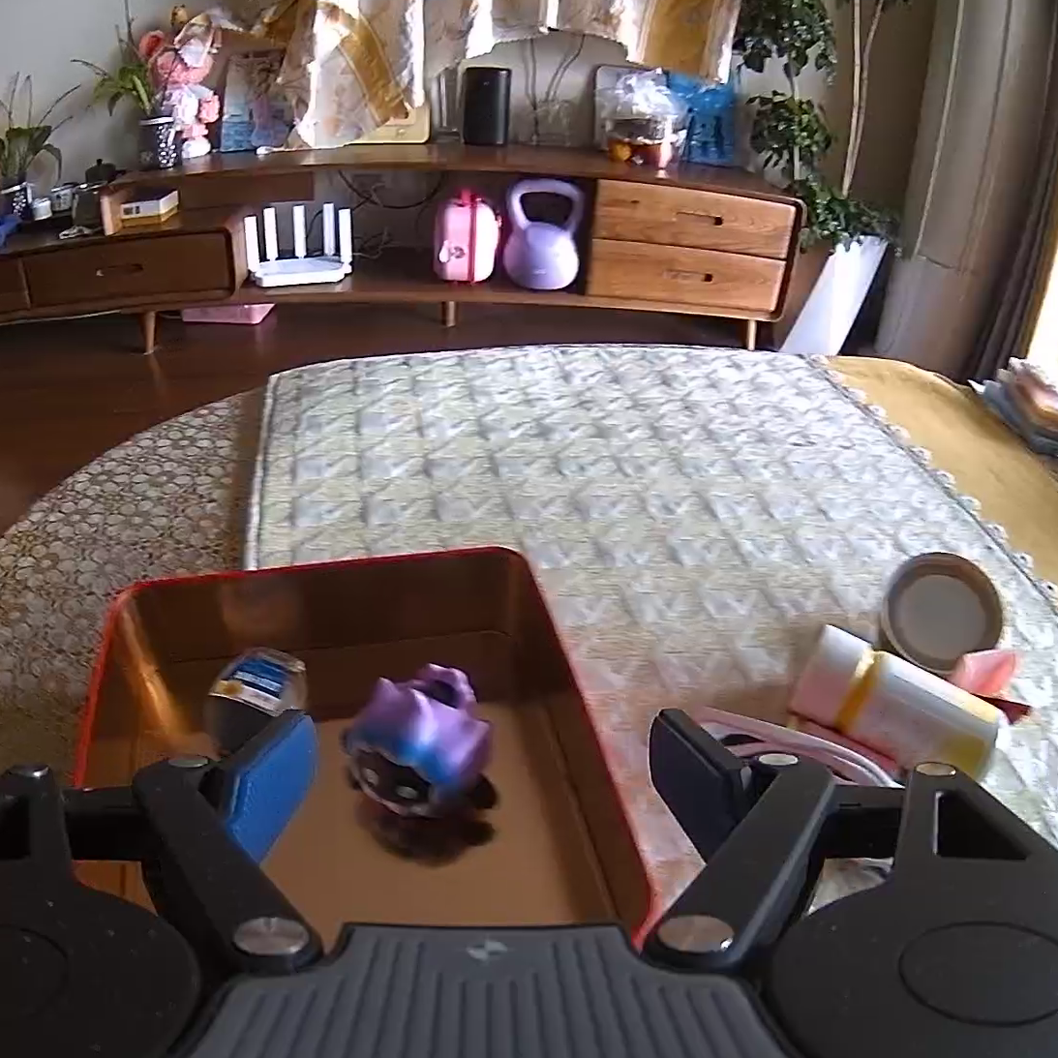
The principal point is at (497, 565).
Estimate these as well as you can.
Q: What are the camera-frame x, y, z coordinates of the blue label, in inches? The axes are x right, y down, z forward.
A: (-3.8, 2.3, 11.5)
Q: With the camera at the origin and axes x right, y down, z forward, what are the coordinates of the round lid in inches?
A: (9.9, 1.3, 13.3)
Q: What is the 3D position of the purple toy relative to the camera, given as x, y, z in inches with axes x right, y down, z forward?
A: (-0.9, 2.7, 9.6)
